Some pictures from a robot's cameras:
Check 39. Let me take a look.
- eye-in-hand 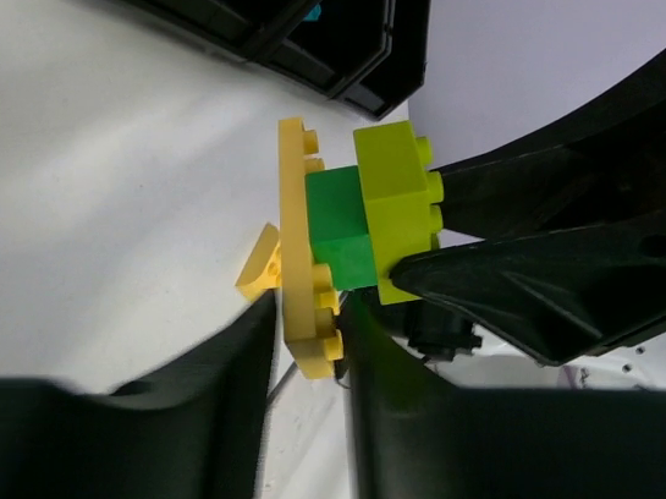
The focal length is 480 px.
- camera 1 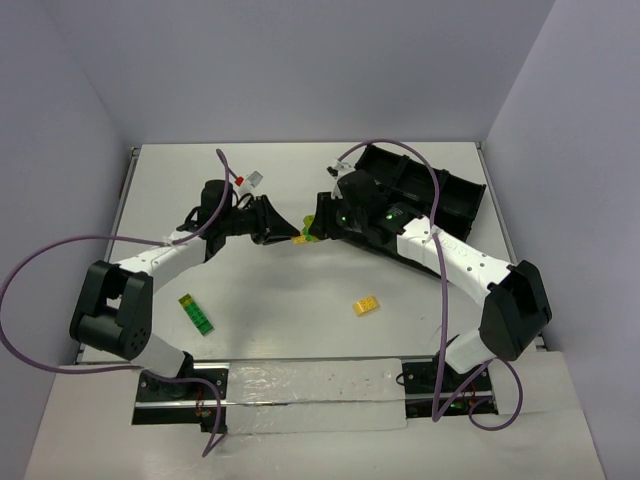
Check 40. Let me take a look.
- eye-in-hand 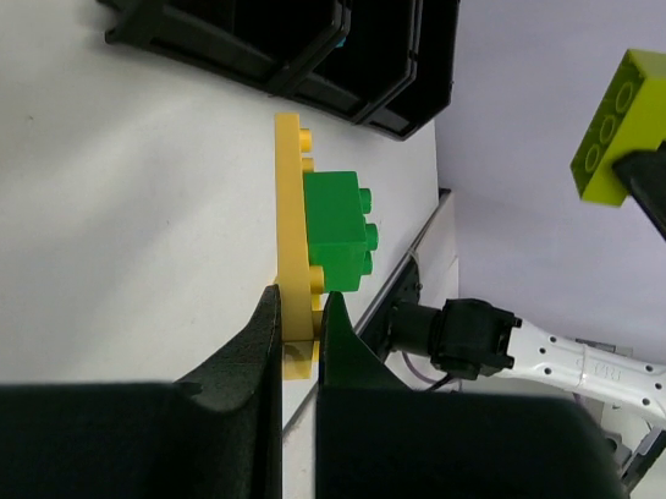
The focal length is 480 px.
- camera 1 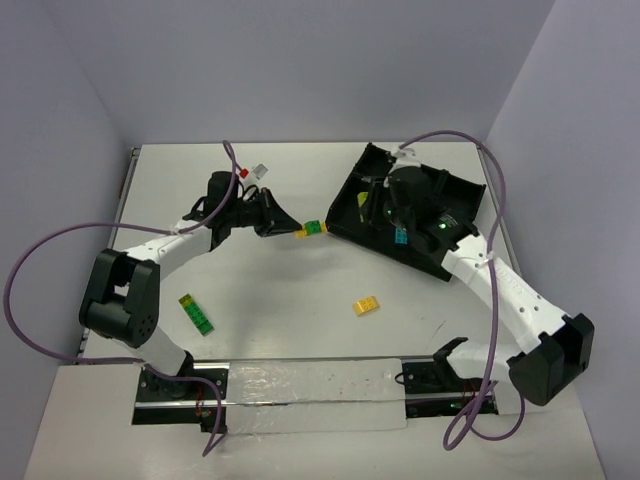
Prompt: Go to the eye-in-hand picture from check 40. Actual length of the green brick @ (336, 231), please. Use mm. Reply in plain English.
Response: 41 mm end to end.

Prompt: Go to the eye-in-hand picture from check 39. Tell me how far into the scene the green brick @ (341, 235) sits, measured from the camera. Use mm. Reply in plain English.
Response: 143 mm, roughly.

